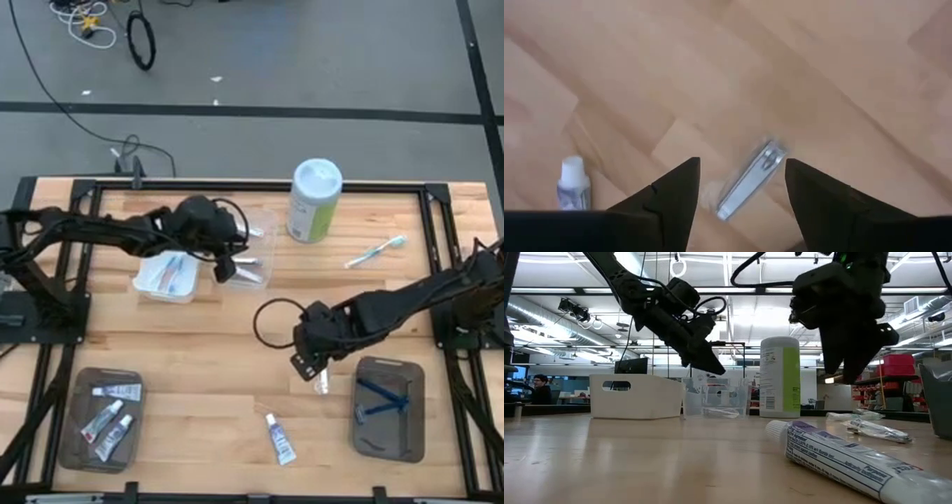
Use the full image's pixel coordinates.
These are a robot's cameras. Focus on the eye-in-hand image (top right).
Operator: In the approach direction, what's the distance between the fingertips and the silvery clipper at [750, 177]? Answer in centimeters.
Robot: 5.4
